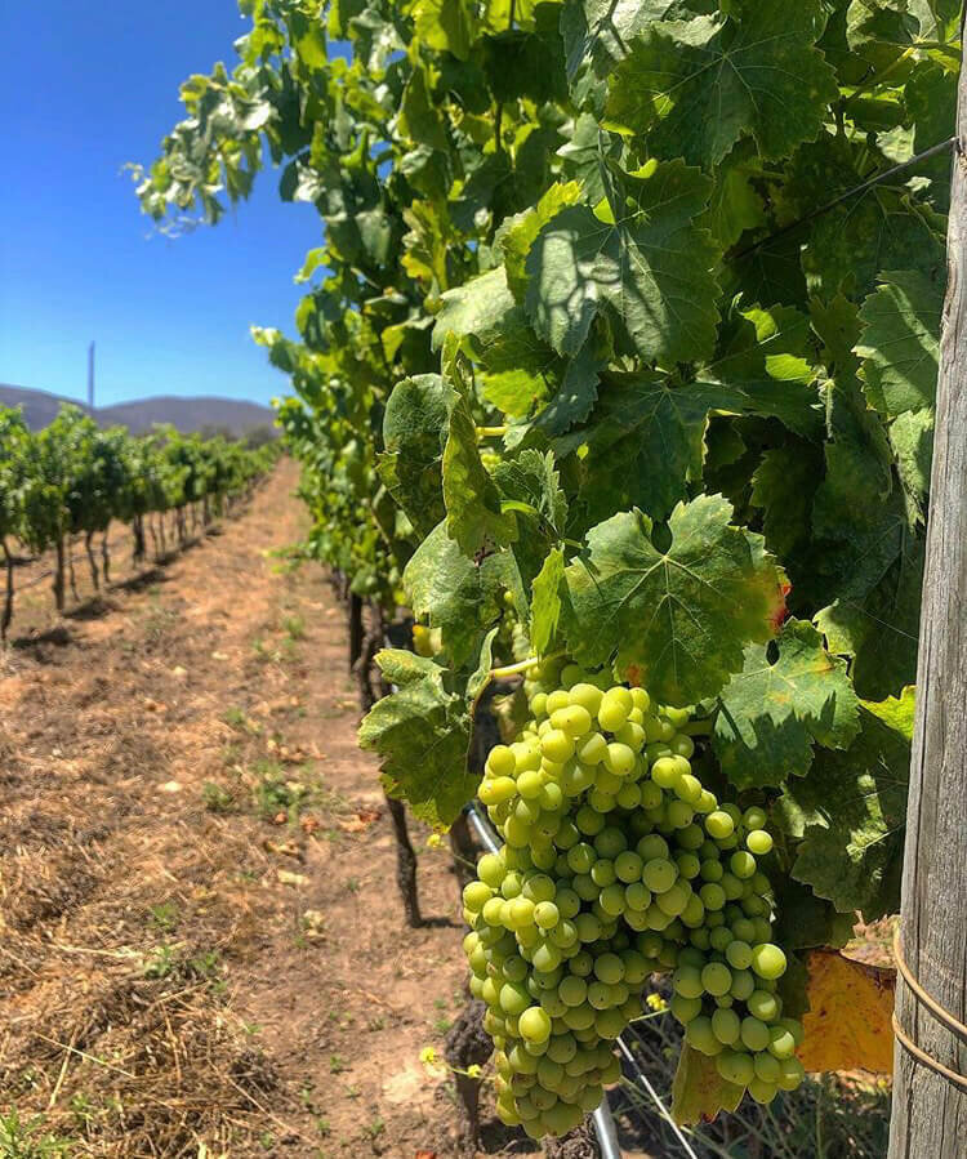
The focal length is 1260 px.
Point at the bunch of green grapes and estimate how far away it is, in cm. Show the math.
Position in the image: (615, 903)
Edges: (576, 667), (615, 1081)
Size in the image = √((615 − 576)² + (1081 − 667)²) = 416 px
Actual size ≈ 19.7 cm
Depth = focal length × actual size / size in the image = 1260 × 19.7 / 416 = 59.7 cm
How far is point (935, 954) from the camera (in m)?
0.522
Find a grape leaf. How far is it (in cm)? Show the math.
Position in the image: (855, 812)
Edges: (837, 908), (878, 701)
Size in the image = √((878 − 837)² + (908 − 701)²) = 211 px
Actual size ≈ 10.5 cm
Depth = focal length × actual size / size in the image = 1260 × 10.5 / 211 = 62.7 cm
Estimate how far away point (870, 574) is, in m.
0.673
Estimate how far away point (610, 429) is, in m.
0.673
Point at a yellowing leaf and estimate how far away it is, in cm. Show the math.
Position in the image: (847, 1015)
Edges: (841, 954), (852, 1069)
Size in the image = √((852 − 841)² + (1069 − 954)²) = 116 px
Actual size ≈ 6.1 cm
Depth = focal length × actual size / size in the image = 1260 × 6.1 / 116 = 66.3 cm
